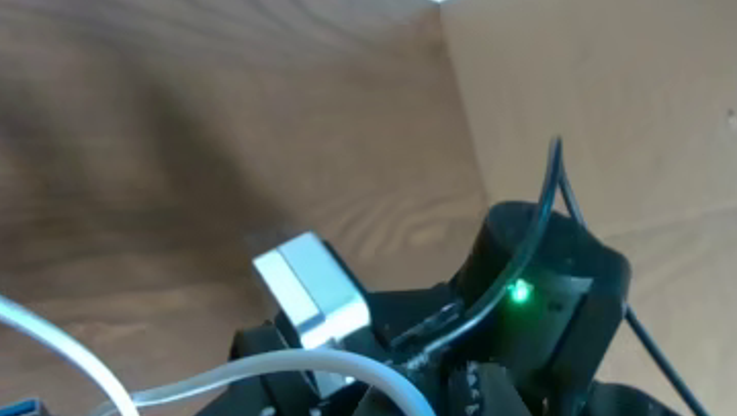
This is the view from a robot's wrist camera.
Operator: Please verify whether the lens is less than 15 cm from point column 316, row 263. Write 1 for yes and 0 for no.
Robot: 0
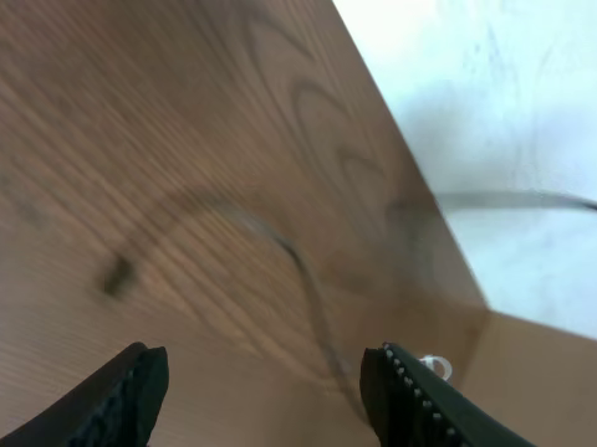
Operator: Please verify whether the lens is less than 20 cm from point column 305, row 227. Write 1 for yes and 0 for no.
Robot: 0
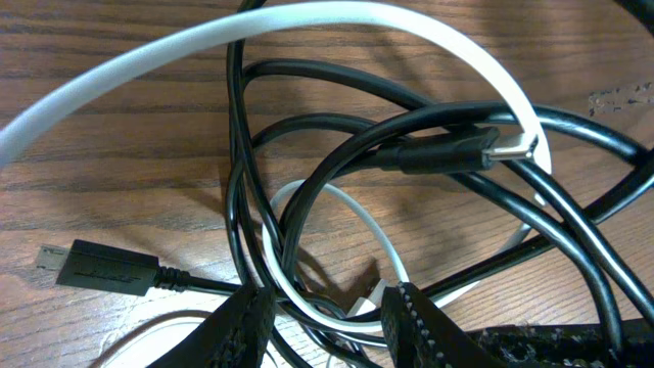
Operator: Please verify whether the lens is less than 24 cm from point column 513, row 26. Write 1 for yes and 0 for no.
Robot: 1
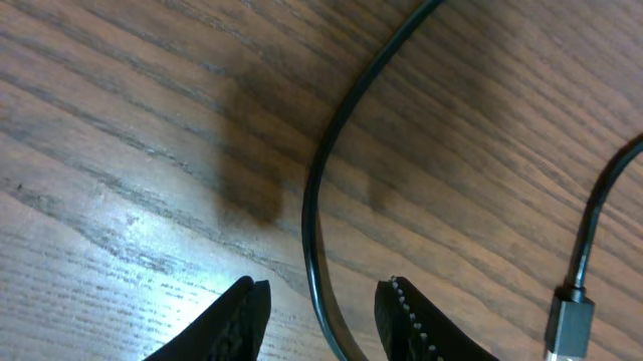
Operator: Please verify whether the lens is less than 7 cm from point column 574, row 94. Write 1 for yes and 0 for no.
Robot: 0
